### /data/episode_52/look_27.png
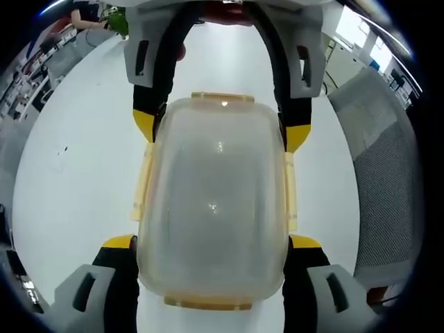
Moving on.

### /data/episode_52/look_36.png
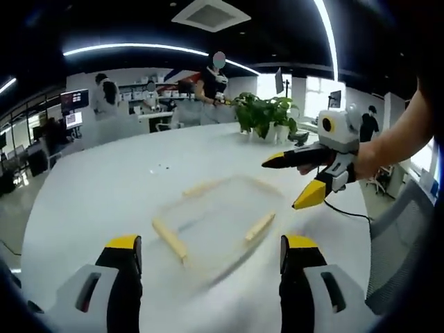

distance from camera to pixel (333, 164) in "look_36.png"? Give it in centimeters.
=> ~17.0cm.
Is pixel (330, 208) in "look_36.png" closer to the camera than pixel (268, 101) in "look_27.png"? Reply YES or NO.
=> NO.
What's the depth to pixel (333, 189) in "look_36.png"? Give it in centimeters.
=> ~15.1cm.
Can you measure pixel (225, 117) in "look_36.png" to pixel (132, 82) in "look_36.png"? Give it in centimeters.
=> ~471.2cm.
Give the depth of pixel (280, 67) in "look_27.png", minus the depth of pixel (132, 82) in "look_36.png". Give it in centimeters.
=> -383.8cm.
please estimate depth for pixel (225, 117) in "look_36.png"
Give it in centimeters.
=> ~144.0cm.
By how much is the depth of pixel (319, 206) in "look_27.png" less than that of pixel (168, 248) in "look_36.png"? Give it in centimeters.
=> 2.9cm.
